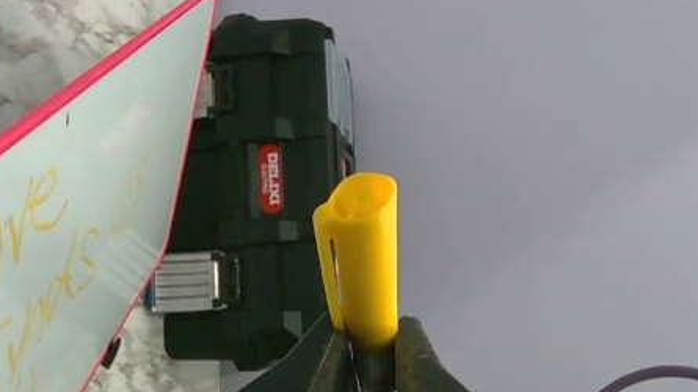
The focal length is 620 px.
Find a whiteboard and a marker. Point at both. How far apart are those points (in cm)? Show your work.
Whiteboard: at (24, 254), depth ≈ 30.2 cm
Marker: at (355, 221), depth ≈ 10.5 cm
Difference in the image plane ≈ 17.7 cm
Depth difference = 30.2 − 10.5 = 19.7 cm
Distance = √(difference in the image plane² + depth difference²) = √(17.7² + 19.7²) = 26.5 cm
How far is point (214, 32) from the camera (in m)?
0.722
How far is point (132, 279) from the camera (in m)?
0.558
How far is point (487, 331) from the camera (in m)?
0.854
